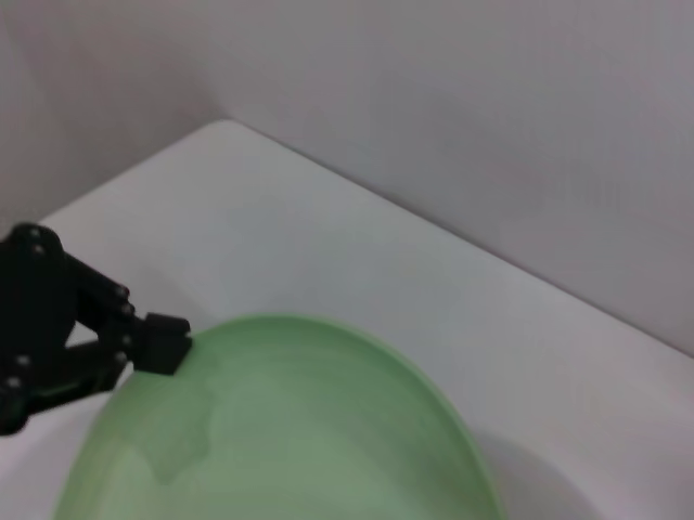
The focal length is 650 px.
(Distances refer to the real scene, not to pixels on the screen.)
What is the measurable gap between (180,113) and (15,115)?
1.867 ft

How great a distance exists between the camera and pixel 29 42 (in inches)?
47.87

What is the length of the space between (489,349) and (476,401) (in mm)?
47

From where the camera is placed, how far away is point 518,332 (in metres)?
0.503

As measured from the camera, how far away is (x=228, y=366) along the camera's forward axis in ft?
1.199

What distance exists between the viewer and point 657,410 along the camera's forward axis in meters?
0.437

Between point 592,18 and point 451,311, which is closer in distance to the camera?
point 592,18

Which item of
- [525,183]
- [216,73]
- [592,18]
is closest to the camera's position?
[592,18]

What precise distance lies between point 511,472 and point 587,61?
10.11 inches

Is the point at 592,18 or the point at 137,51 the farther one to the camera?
the point at 137,51

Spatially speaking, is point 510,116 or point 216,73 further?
point 216,73

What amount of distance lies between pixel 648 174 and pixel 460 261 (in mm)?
195

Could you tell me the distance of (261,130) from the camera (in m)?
0.774

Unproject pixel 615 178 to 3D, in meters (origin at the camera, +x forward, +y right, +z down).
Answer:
(0.423, 0.167, -0.053)

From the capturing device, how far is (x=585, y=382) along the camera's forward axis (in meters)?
0.461

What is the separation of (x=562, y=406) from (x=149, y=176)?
1.746 ft

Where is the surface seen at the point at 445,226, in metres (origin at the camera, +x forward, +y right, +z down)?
(0.603, 0.084, -0.032)

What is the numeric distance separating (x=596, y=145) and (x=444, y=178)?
0.530 feet

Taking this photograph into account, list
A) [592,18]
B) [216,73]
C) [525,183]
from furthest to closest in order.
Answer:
[216,73] → [525,183] → [592,18]

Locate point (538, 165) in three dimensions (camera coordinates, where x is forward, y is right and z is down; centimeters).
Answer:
(46.6, 13.0, -6.8)

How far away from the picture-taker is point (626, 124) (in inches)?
15.38

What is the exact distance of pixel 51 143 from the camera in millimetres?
1350

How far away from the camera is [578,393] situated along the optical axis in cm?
45.5
